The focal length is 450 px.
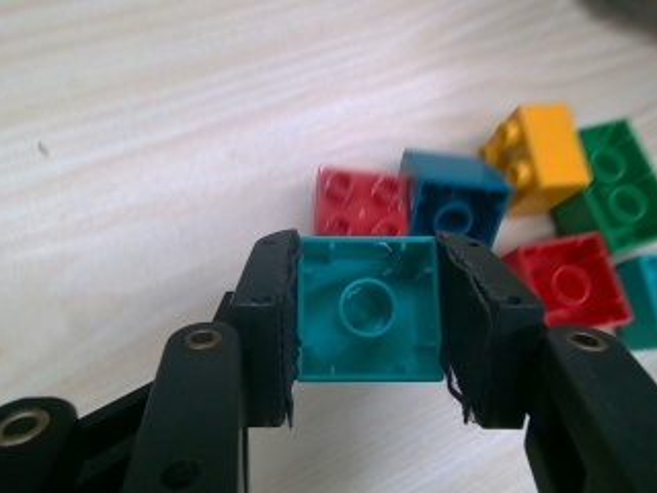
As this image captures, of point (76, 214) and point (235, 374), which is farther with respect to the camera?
point (76, 214)

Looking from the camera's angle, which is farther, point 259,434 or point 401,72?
point 401,72

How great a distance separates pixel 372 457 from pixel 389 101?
13.8 centimetres

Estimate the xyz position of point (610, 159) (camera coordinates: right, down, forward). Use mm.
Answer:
(106, -33, 166)

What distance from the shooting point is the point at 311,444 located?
14.5cm

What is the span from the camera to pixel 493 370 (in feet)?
0.252

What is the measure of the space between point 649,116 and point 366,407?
0.599 ft

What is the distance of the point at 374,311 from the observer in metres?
0.103

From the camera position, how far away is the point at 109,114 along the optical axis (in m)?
0.173

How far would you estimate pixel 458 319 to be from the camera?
0.290 ft

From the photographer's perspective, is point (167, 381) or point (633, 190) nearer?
point (167, 381)

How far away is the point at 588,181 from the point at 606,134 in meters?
0.035

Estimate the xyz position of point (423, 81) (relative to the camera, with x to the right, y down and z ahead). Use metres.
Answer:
(0.042, -0.072, 0.194)

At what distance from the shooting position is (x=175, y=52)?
0.185 meters

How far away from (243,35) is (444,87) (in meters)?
0.090

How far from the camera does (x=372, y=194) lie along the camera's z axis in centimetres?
15.2

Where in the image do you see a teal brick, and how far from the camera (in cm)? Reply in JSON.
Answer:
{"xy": [366, 317], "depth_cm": 10.3}

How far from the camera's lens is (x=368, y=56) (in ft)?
0.638
